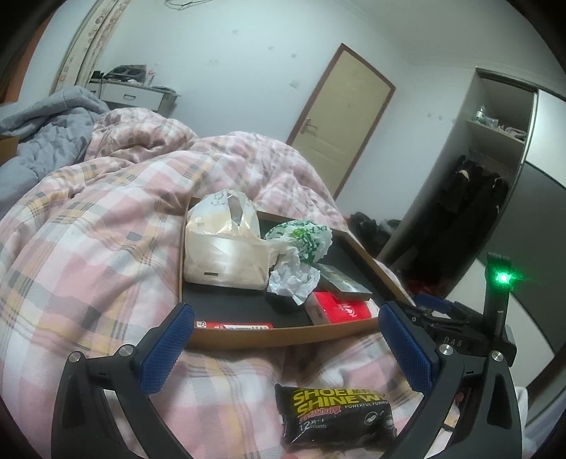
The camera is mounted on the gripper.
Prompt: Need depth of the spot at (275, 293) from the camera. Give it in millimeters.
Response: It's roughly 243 millimeters from the lens.

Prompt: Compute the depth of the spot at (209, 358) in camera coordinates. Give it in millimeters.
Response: Roughly 137 millimeters.

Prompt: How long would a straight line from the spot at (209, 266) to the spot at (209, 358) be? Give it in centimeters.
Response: Straight line: 9.4 centimeters.

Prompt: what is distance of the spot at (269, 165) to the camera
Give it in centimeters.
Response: Depth: 54.6 centimeters.

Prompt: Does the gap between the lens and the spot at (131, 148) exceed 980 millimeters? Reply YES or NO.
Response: NO

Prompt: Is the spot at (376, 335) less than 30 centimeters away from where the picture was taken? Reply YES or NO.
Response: YES

